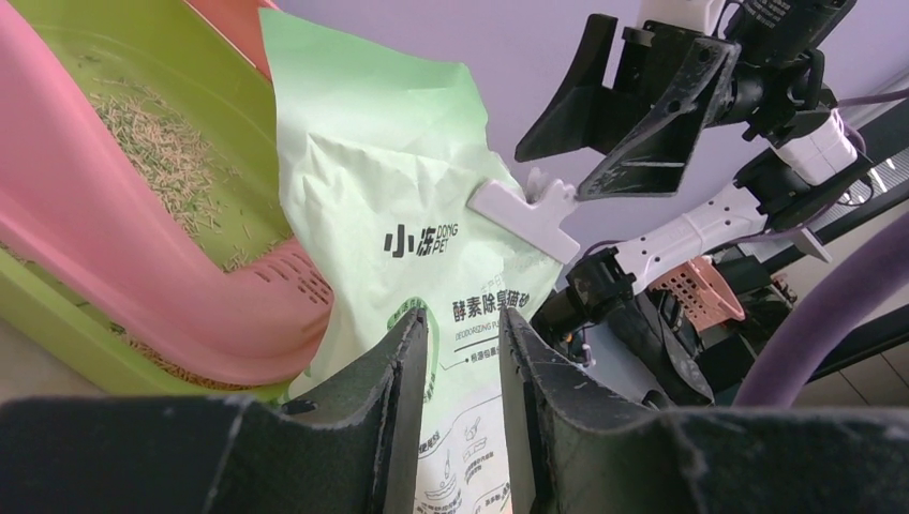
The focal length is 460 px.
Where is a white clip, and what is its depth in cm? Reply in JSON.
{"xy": [528, 216], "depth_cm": 28.7}
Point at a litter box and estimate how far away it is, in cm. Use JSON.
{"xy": [115, 265], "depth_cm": 20.6}
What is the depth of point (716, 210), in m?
0.607
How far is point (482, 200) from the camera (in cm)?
25.0
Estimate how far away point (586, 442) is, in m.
0.044
